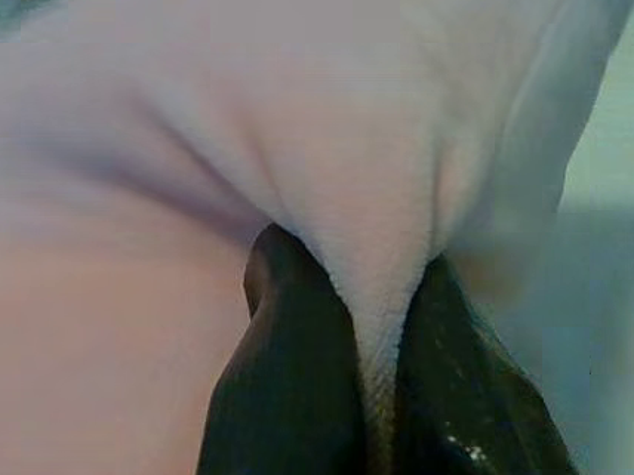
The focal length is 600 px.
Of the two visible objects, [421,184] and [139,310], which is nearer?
[421,184]

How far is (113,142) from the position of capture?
11.8 cm

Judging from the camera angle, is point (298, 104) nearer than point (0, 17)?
Yes

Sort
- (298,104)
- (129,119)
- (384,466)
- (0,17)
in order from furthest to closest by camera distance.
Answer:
(0,17)
(129,119)
(298,104)
(384,466)

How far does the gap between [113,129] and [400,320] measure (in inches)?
3.02

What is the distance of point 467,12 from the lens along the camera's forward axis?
12.8cm

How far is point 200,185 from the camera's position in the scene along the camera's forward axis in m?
0.107

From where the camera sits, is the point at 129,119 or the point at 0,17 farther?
the point at 0,17

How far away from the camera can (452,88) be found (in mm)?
100

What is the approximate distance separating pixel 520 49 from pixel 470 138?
0.174 ft

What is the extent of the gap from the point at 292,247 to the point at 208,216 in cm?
3.6

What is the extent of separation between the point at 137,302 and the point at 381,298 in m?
0.061

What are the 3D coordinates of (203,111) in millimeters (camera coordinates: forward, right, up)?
(103, -20, 22)

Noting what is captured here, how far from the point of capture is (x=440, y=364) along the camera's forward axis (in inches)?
2.45

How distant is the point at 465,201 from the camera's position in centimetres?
8.2

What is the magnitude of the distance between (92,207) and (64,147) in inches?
0.59

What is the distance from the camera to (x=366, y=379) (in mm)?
66

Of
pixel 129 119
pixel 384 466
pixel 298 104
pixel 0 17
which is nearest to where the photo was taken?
pixel 384 466

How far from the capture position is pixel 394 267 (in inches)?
2.79

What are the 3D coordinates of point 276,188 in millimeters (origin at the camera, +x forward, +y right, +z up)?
(86, -6, 7)

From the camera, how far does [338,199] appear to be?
0.254ft

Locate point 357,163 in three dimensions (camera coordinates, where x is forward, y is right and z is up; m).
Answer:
(0.080, 0.005, 0.010)

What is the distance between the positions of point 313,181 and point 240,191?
0.74 inches
